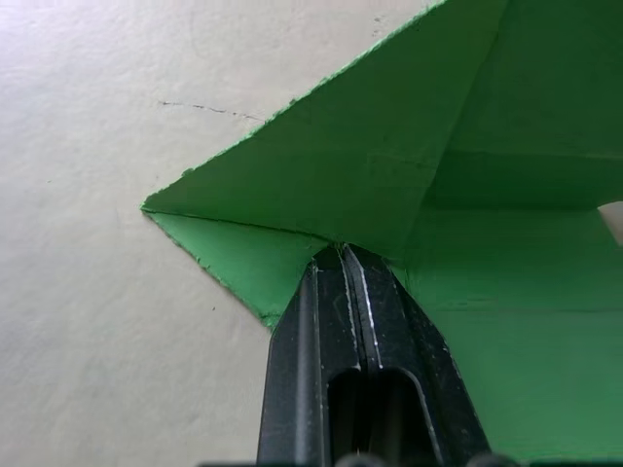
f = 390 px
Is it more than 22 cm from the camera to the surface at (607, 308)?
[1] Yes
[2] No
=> 2
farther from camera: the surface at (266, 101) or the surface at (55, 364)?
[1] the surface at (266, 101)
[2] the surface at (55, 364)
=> 1
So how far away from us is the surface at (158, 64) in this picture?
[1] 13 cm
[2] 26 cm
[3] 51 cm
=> 1
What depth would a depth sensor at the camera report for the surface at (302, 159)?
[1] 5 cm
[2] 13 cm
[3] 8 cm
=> 3
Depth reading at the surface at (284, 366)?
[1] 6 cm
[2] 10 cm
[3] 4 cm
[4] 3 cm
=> 1
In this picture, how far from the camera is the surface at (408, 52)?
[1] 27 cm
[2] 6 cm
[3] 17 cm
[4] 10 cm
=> 2
